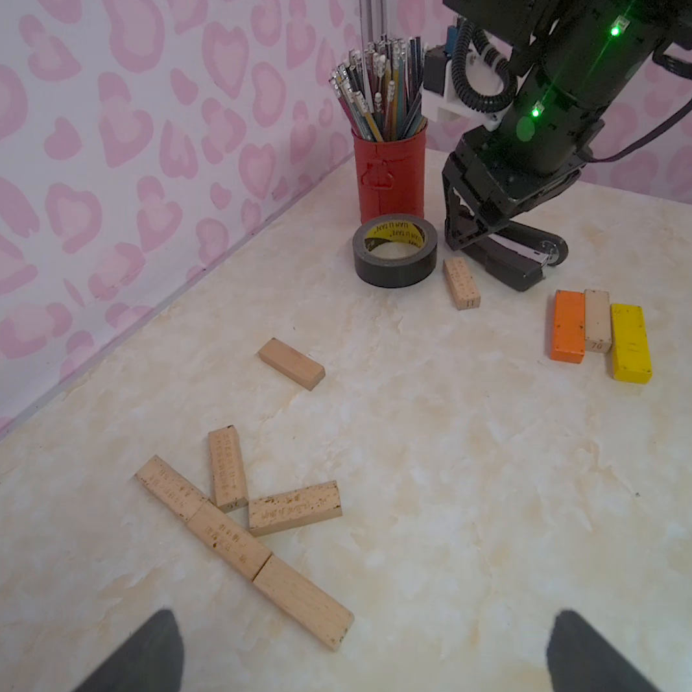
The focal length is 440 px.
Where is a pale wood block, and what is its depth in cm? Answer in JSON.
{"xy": [297, 596], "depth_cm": 31.5}
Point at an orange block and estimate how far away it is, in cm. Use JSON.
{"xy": [569, 301], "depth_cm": 46.2}
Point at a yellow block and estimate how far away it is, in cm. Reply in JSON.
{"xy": [630, 350], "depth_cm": 41.6}
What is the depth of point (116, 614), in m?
0.33
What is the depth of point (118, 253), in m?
0.51
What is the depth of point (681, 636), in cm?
29.0
